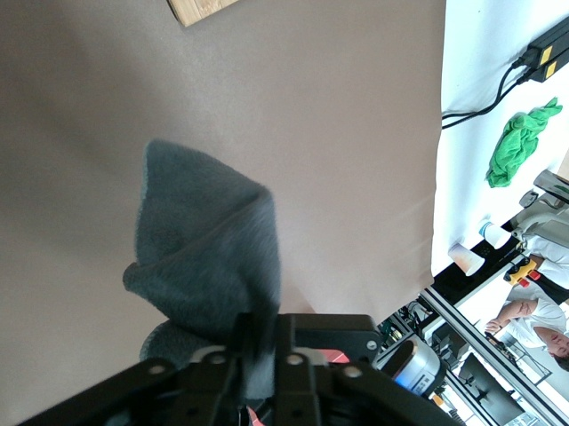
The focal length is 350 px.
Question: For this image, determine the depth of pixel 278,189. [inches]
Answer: 21.1 in

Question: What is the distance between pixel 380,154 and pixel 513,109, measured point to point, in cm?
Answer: 39.2 cm

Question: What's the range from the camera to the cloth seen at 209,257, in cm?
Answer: 14.1 cm

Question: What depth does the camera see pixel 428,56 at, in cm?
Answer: 52.7 cm

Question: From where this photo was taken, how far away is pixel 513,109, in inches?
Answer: 30.0 in

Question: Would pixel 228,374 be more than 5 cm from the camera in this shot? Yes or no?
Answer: yes

